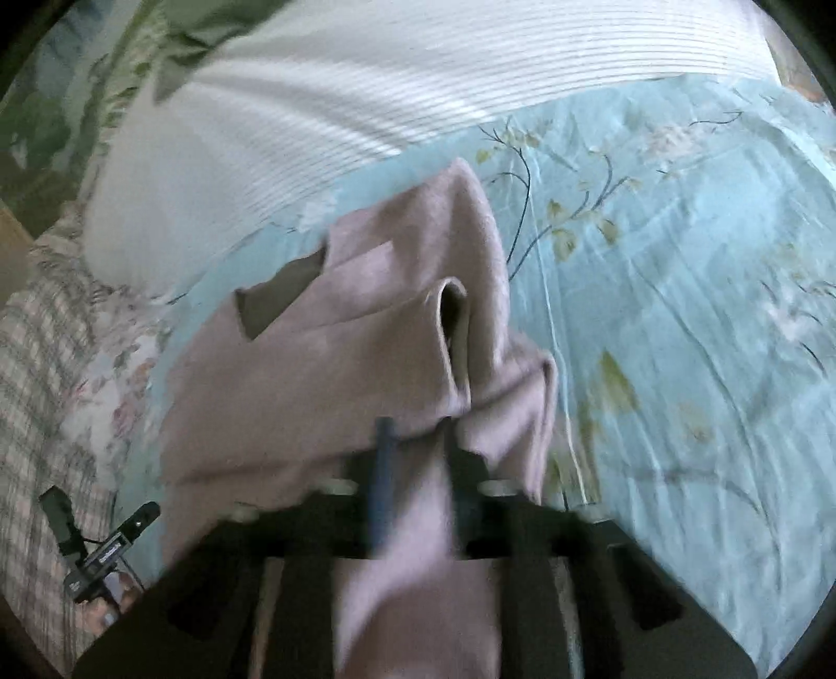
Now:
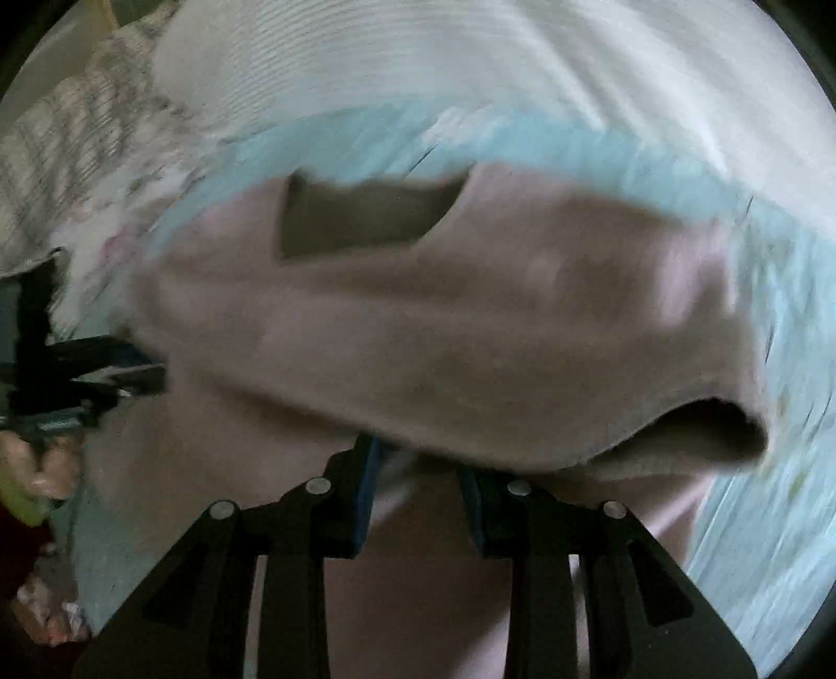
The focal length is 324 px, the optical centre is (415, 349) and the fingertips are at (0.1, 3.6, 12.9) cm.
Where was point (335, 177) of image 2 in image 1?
[261, 280]
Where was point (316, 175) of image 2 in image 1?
[248, 286]
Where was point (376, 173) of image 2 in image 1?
[283, 264]
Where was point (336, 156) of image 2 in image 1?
[256, 268]
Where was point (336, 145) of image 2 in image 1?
[252, 262]
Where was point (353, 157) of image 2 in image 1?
[267, 263]
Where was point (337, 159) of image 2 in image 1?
[257, 270]
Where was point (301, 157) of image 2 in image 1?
[234, 282]
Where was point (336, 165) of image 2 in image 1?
[258, 274]
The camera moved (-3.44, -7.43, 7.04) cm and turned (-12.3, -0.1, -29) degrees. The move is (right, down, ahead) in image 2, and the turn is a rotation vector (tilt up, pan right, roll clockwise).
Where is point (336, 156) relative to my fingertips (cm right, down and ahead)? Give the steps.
In image 1: (256, 268)
Lens distortion: too large to triangulate
Depth ≈ 21.5 cm
Right of the camera ≈ -6.2 cm
Down from the camera ≈ -15.1 cm
Offset = (right, down, depth) − fingertips = (-6.2, -15.1, 21.5) − (0.1, 3.6, 12.9) = (-6.3, -18.7, 8.6) cm
Between the fingers? no
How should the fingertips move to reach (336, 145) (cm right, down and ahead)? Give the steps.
In image 1: (252, 262)
Lens distortion: too large to triangulate
Depth ≈ 22.1 cm
Right of the camera ≈ -6.5 cm
Down from the camera ≈ -16.7 cm
Offset = (right, down, depth) − fingertips = (-6.5, -16.7, 22.1) − (0.1, 3.6, 12.9) = (-6.6, -20.3, 9.2) cm
Between the fingers? no
